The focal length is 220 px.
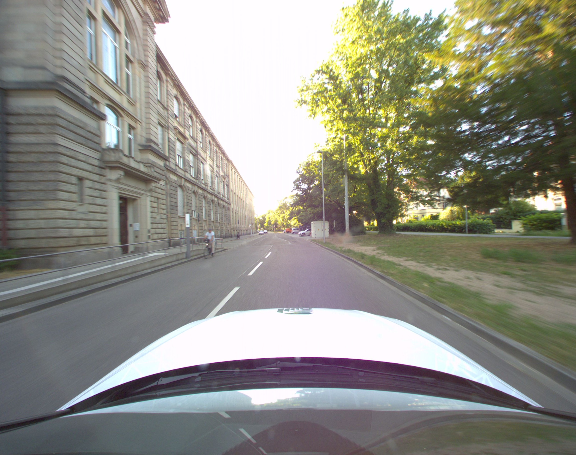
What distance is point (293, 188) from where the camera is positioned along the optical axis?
107 feet

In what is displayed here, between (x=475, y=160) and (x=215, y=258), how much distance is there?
13748mm

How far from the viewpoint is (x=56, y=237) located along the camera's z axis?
7.96 meters

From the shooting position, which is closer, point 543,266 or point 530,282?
point 530,282

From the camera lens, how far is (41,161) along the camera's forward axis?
795 centimetres

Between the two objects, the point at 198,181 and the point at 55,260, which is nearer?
the point at 55,260

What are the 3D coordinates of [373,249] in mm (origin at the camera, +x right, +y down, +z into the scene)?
(4805, 1369, 12680)

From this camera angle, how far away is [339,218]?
3765cm

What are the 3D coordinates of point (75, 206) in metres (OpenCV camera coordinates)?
(-8.60, -0.75, 8.56)

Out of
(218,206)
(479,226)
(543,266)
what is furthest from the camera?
(218,206)

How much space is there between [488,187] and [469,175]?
0.91 meters

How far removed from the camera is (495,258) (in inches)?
298

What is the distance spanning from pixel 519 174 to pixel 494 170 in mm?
1014

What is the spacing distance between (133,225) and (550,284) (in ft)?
55.7

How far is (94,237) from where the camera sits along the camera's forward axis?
373 inches

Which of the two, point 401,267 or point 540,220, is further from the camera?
point 540,220

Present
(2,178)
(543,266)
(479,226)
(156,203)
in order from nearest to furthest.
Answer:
(543,266) < (2,178) < (156,203) < (479,226)

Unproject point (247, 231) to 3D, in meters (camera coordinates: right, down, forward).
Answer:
(-13.88, 1.70, 66.30)

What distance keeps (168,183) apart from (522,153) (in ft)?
70.7

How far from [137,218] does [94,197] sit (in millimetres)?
3223

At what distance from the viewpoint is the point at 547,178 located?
7.01 metres

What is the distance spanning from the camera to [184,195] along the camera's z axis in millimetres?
21998

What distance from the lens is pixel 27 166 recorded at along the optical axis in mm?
7907
